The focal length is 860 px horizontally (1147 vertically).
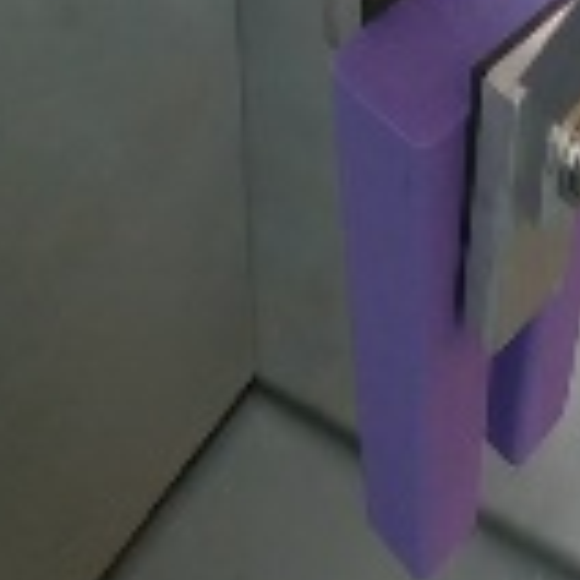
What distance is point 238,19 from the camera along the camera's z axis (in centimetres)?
50.6

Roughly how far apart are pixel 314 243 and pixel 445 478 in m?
0.307

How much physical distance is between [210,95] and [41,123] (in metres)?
0.108

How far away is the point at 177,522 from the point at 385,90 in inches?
11.95

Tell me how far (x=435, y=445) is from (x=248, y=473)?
28.0cm

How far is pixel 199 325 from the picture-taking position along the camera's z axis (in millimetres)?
437

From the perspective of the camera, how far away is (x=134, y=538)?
1.286 ft

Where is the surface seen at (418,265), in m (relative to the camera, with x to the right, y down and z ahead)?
(0.019, -0.003, 0.127)

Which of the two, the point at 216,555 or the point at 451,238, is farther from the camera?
the point at 216,555

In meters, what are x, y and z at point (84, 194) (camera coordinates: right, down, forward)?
(-0.090, -0.031, 0.402)

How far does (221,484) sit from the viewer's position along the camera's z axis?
419 mm

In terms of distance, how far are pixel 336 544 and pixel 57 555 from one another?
12.6 cm

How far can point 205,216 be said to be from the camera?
0.455 metres

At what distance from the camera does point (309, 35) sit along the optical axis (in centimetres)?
49.1

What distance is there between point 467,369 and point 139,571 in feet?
0.866

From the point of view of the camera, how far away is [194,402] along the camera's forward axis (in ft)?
1.394

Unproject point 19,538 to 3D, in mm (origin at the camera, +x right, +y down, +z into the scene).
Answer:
(-105, 74, 344)

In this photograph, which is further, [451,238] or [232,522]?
[232,522]

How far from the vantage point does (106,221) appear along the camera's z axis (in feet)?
1.339

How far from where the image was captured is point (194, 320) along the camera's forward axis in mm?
435
